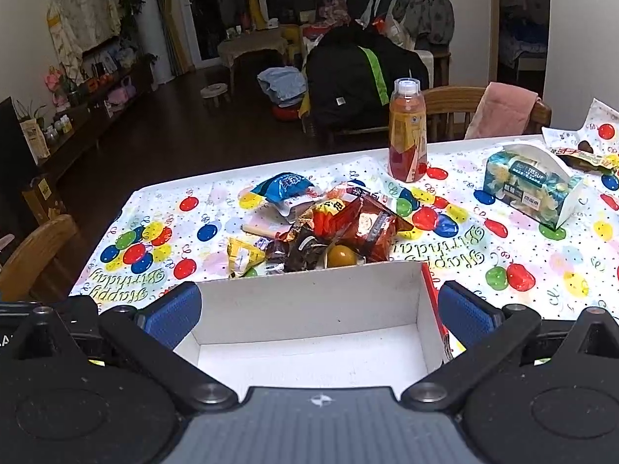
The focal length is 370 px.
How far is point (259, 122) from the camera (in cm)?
284.8
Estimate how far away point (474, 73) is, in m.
2.172
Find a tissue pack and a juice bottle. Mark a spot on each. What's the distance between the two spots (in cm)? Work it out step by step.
Tissue pack: pixel (524, 176), depth ≈ 52.6 cm
Juice bottle: pixel (407, 105), depth ≈ 59.8 cm
Gap across the image ≈ 21.9 cm
Depth gap = 59.8 - 52.6 = 7.2 cm
Distance = √(gap across the image² + depth gap²) = √(21.9² + 7.2²) = 23.1 cm
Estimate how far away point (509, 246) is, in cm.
49.4
